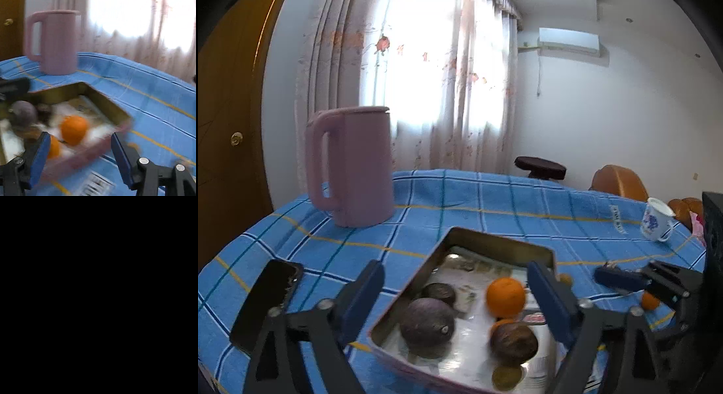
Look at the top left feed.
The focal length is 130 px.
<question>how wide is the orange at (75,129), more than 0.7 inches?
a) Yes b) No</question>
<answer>a</answer>
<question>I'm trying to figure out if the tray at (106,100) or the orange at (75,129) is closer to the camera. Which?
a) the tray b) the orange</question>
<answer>b</answer>
